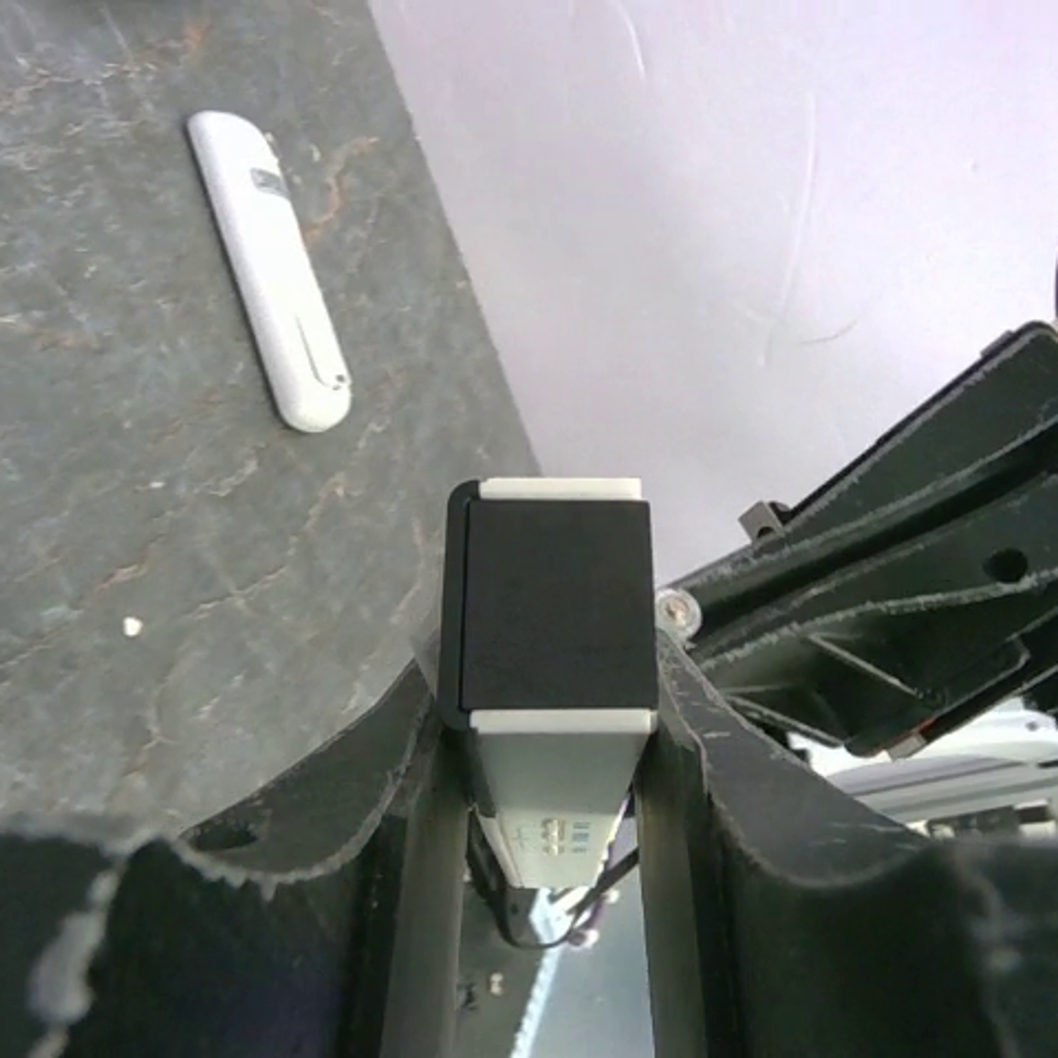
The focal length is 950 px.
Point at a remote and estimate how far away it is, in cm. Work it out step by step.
Location: (252, 203)
Endpoints: (221, 113), (325, 429)
Span in pixels = √((325 - 221)² + (429 - 113)²) = 333 px
Actual span ≈ 14.4 cm
Depth = focal length · actual span / span in pixels = 950 · 14.4 / 333 = 41.1 cm
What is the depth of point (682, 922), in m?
0.081
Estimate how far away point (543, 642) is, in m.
0.098
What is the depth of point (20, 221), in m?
0.304
